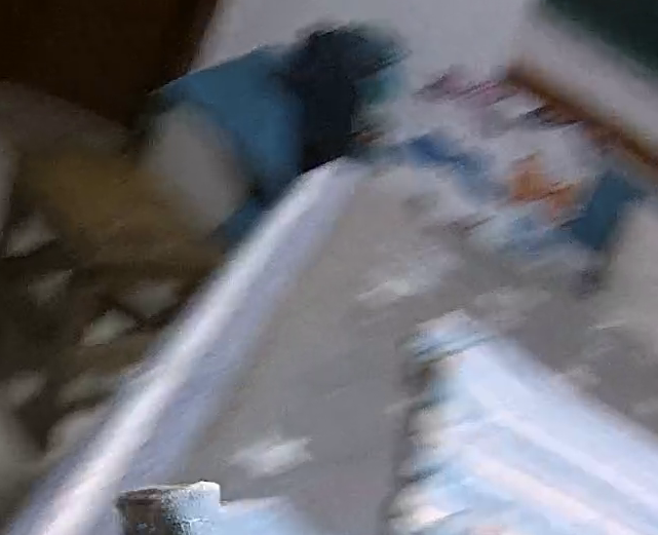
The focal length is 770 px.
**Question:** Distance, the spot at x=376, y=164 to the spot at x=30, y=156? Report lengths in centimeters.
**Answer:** 89.7

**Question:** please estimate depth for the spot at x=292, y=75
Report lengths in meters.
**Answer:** 1.491

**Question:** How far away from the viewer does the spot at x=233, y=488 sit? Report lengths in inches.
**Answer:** 11.1

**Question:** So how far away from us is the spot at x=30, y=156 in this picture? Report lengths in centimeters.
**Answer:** 119.5

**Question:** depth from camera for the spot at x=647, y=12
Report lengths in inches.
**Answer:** 105.1

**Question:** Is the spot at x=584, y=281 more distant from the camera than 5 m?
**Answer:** no

